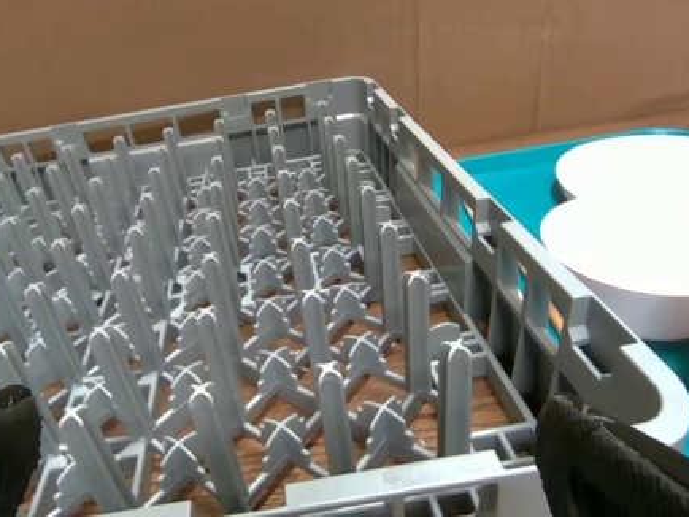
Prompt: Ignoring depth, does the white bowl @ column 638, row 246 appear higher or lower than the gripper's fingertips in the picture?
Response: Higher.

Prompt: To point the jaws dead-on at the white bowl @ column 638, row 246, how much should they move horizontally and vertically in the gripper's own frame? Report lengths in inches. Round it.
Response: Right 10 inches, down 4 inches.

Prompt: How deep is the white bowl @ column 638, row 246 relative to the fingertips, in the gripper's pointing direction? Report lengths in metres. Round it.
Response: 0.26 metres.

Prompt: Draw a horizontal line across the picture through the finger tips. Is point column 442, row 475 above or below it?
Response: Below.

